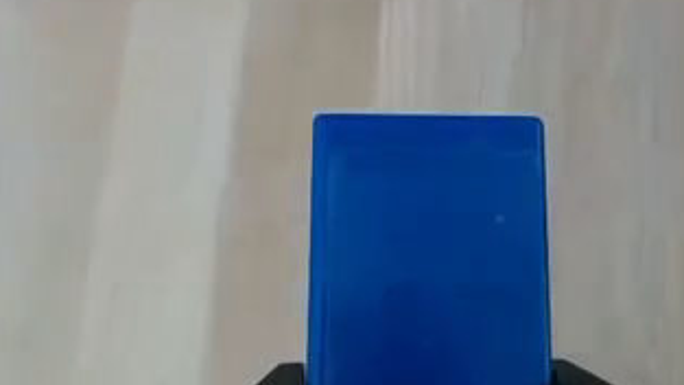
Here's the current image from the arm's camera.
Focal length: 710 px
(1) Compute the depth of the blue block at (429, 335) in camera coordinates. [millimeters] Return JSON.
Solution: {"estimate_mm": 98}
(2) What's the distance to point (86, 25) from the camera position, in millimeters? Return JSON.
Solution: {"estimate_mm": 268}
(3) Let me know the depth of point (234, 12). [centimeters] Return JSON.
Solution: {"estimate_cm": 25.1}
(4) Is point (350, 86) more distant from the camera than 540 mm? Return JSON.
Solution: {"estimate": false}
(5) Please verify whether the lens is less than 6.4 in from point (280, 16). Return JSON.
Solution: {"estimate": false}
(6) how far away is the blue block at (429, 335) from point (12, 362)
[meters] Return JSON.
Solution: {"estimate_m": 0.191}
